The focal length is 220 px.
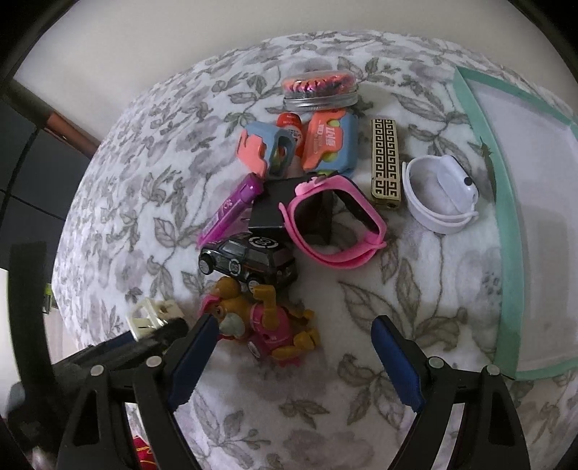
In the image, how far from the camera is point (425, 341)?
0.379 ft

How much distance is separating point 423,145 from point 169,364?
219 mm

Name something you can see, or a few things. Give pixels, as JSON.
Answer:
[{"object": "mint-framed board", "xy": [509, 231]}]

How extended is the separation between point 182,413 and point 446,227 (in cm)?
26.1

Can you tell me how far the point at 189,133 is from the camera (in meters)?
0.243

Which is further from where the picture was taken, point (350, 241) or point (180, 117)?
point (180, 117)

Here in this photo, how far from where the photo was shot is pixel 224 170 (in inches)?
7.85

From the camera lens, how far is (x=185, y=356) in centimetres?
7.5

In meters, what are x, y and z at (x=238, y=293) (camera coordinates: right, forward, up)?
(-0.034, 0.134, -0.024)

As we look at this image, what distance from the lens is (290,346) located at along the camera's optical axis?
125 millimetres

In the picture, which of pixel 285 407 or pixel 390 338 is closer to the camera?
pixel 390 338

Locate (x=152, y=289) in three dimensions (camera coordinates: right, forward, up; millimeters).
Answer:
(-142, 192, -35)

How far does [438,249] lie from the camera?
12.6 centimetres

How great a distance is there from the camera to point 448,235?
0.414 feet

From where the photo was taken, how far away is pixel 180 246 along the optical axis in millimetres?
192

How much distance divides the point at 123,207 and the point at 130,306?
15.5 centimetres

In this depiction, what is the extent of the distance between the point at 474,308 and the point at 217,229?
0.194m

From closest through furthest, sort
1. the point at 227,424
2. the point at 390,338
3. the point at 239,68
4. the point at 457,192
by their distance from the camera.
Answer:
the point at 390,338
the point at 457,192
the point at 227,424
the point at 239,68
